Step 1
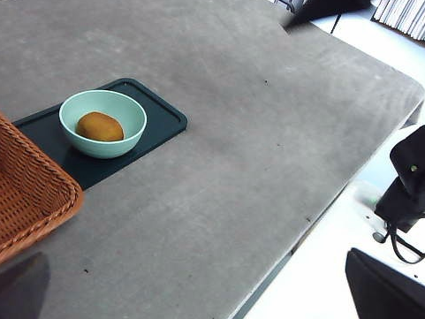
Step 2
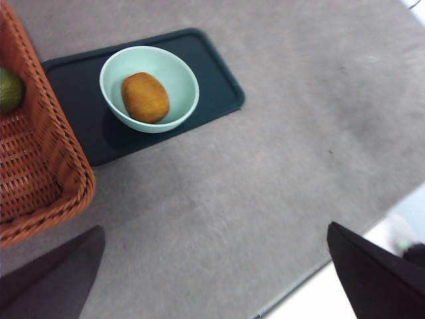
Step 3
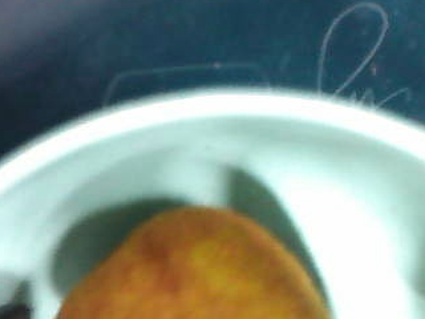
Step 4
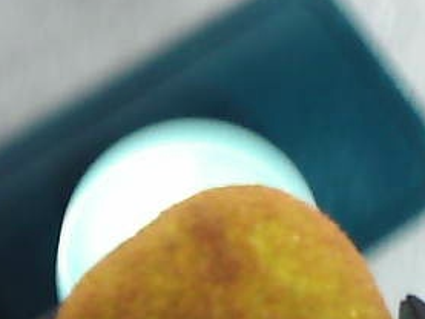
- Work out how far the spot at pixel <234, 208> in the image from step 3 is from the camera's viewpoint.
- ~14.7 centimeters.
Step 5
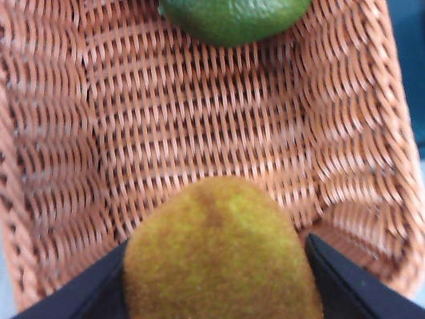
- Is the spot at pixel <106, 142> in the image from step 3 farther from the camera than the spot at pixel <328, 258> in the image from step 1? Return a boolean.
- False
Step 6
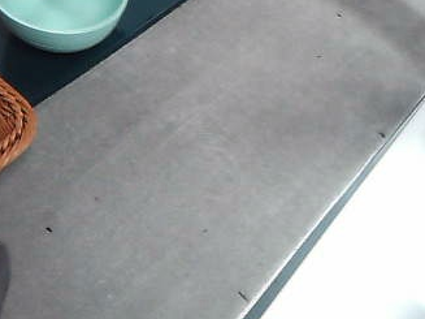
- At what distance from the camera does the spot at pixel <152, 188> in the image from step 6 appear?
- ~50.2 centimeters.
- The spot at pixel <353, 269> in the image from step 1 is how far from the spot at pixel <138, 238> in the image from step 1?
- ~41.6 centimeters.
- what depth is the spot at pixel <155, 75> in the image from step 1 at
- ~77.7 centimeters.
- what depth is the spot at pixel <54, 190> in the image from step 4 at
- ~38.4 centimeters.
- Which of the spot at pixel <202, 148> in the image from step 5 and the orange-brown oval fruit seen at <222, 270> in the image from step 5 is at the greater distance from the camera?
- The spot at pixel <202, 148> in the image from step 5.
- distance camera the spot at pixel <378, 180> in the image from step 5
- ~18.3 centimeters.
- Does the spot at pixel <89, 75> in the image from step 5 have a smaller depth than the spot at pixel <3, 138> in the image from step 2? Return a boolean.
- True
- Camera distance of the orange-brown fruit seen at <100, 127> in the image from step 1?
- ~56.6 centimeters.
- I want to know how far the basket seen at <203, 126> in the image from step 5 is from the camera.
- ~23.0 centimeters.
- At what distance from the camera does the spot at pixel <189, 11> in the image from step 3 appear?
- ~15.1 centimeters.
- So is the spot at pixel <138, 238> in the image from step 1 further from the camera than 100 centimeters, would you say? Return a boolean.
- False
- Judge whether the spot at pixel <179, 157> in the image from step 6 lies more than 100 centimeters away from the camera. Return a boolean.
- False
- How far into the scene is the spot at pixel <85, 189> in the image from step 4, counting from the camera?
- ~33.2 centimeters.
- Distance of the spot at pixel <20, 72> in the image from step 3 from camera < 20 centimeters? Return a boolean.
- True
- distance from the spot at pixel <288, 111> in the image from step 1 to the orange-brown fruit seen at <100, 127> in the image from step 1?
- ~38.5 centimeters.
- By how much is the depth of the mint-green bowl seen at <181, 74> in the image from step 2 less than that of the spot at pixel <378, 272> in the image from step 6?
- 7.4 centimeters.
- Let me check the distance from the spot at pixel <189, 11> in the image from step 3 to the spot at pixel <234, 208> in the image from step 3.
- ~5.0 centimeters.
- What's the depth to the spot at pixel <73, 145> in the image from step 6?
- ~51.1 centimeters.
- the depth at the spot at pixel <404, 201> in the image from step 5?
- ~17.3 centimeters.
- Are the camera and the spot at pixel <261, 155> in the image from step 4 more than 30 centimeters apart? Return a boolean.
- True
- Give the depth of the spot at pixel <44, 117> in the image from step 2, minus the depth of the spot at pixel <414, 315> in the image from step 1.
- 24.6 centimeters.
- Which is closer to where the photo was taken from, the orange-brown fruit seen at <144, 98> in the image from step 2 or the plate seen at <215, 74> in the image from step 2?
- The orange-brown fruit.
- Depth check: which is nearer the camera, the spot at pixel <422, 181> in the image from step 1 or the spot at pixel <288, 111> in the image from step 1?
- The spot at pixel <422, 181> in the image from step 1.
